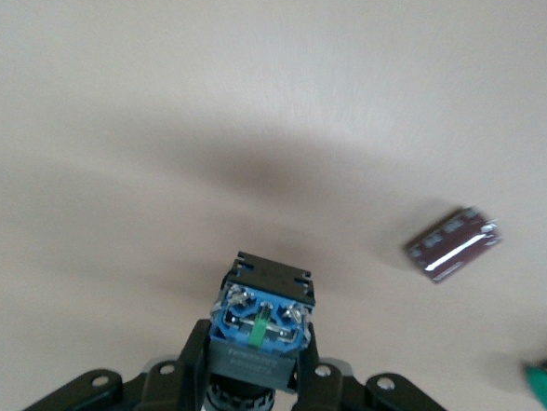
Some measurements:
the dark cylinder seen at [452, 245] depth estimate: 23.2 centimeters
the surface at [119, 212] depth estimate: 26.1 centimeters
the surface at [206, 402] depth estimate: 14.0 centimeters
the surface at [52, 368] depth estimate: 29.1 centimeters
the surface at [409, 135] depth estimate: 24.1 centimeters
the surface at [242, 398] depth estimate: 13.6 centimeters
